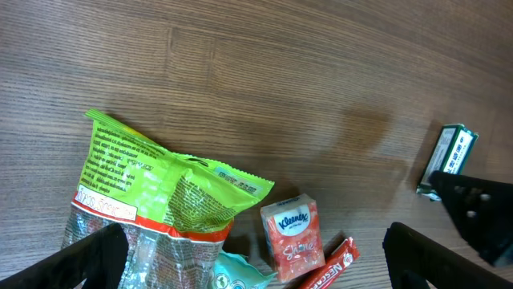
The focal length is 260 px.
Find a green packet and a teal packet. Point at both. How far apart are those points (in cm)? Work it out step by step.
Green packet: pixel (168, 192), depth ≈ 18.3 cm
Teal packet: pixel (234, 275), depth ≈ 23.0 cm
Gap across the image ≈ 9.3 cm
Depth gap = 23.0 - 18.3 = 4.7 cm
Total distance = sqrt(gap across the image^2 + depth gap^2) = sqrt(9.3^2 + 4.7^2) = 10.4 cm
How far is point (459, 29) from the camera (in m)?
0.34
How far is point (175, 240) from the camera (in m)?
0.19
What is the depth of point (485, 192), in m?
0.25
